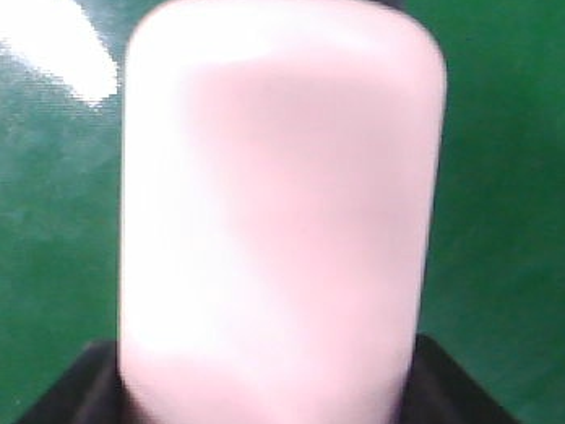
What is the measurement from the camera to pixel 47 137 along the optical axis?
262 mm

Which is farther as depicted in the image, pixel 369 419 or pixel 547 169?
pixel 547 169

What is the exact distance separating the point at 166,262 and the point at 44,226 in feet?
0.578

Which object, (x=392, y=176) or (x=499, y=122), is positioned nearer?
(x=392, y=176)

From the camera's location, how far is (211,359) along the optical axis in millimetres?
104

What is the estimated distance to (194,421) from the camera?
9.1 cm

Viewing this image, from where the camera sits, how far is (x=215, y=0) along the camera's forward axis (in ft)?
0.324

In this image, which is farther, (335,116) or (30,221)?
(30,221)

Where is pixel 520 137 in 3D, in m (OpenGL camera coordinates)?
(0.076, 0.024, -0.262)

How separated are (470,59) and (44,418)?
0.198 metres

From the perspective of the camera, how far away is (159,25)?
100 mm

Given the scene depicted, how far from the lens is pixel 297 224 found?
10.0 centimetres

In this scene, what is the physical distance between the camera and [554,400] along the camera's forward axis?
28.0 centimetres

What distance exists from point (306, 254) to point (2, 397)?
21.1 centimetres

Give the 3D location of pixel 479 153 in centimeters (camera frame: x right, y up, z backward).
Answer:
(6.4, 1.9, -26.3)

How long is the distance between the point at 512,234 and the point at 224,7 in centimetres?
19.2

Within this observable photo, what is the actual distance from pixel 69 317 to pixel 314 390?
0.609ft

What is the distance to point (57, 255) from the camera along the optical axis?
26.9 cm

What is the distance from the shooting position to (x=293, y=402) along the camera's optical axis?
0.097 meters

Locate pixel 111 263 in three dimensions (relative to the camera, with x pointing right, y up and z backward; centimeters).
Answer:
(-5.8, -1.8, -27.0)

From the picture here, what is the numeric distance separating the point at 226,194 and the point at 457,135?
0.176 metres
